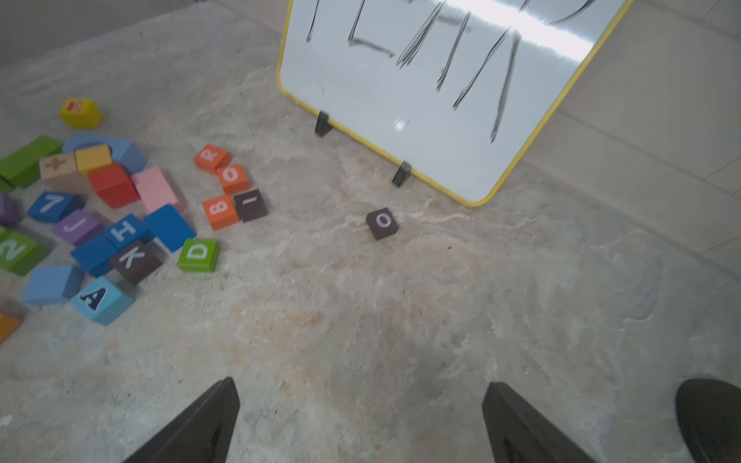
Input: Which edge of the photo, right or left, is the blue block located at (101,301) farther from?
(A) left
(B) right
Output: (B) right
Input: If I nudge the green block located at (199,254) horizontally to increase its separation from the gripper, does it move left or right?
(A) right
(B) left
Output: (B) left
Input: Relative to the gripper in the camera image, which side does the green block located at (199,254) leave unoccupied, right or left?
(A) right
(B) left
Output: (A) right
